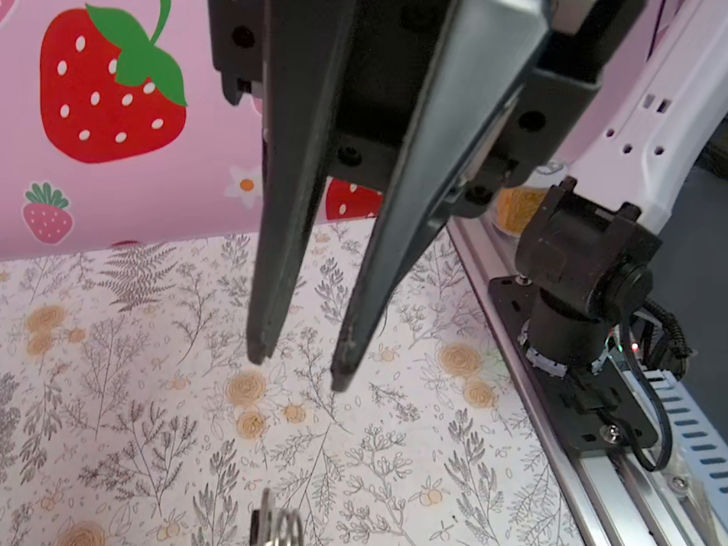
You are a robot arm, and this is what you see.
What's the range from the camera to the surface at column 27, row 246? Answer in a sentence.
The camera is 68.1 centimeters from the surface at column 27, row 246.

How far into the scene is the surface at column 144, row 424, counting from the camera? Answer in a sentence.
It's 43.6 centimeters away.

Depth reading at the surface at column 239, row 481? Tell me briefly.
Looks like 39.6 centimeters.

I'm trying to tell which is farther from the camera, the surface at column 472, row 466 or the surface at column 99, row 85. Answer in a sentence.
The more distant is the surface at column 99, row 85.

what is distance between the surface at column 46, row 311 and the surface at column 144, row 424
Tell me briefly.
Around 22.0 centimeters, point to point.

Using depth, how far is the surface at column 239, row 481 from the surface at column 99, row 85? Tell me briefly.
Roughly 45.7 centimeters.

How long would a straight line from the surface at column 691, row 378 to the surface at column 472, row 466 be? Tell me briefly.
Estimated: 21.4 centimeters.

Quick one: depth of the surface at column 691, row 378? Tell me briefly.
Maybe 48.3 centimeters.

